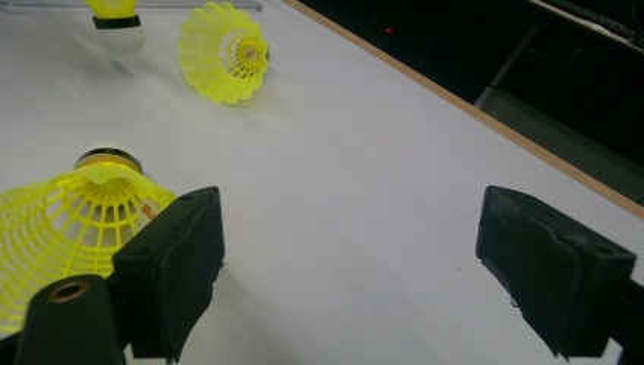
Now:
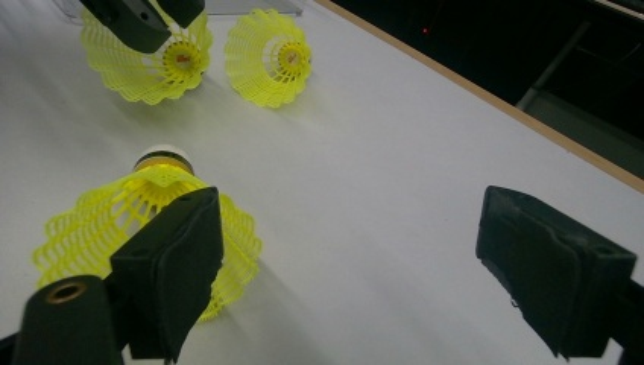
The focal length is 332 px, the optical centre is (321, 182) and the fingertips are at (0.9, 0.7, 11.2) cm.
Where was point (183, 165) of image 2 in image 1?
[129, 162]
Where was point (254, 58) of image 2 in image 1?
[210, 53]
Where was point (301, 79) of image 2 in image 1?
[259, 75]
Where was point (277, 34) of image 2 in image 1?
[233, 28]
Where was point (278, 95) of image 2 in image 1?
[236, 90]
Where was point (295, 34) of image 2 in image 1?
[252, 29]
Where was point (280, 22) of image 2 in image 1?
[235, 16]
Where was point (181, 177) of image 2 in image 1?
[124, 175]
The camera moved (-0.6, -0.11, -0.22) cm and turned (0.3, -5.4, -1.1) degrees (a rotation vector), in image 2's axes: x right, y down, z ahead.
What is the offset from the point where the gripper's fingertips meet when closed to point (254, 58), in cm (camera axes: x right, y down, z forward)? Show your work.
In image 1: (210, 53)
Lens distortion: small
With the camera's turn undone = (210, 53) rotated by (-0.3, 5.4, 1.1) degrees = (246, 57)
Parallax in x = 246 - 254 = -8 px, too small to triangulate
Depth by eye ~ 25.1 cm
Right of the camera = (x - centre x) * depth / focal length = (254 - 321) * 25.1 / 332 = -5.1 cm
Down from the camera = (y - centre y) * depth / focal length = (58 - 182) * 25.1 / 332 = -9.4 cm
Offset = (right, down, depth) - fingertips = (-5.1, -9.4, 25.1) - (0.9, 0.7, 11.2) = (-6.0, -10.1, 13.9) cm
Is that point where the fingertips would close? no
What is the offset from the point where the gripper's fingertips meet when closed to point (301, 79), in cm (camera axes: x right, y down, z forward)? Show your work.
In image 1: (259, 75)
Lens distortion: small
With the camera's turn undone = (259, 75) rotated by (-0.3, 5.4, 1.1) degrees = (293, 77)
Parallax in x = 293 - 301 = -8 px, too small to triangulate
Depth by eye ~ 24.0 cm
Right of the camera = (x - centre x) * depth / focal length = (301 - 321) * 24.0 / 332 = -1.4 cm
Down from the camera = (y - centre y) * depth / focal length = (79 - 182) * 24.0 / 332 = -7.4 cm
Offset = (right, down, depth) - fingertips = (-1.4, -7.4, 24.0) - (0.9, 0.7, 11.2) = (-2.3, -8.1, 12.8) cm
Is that point where the fingertips would close? no
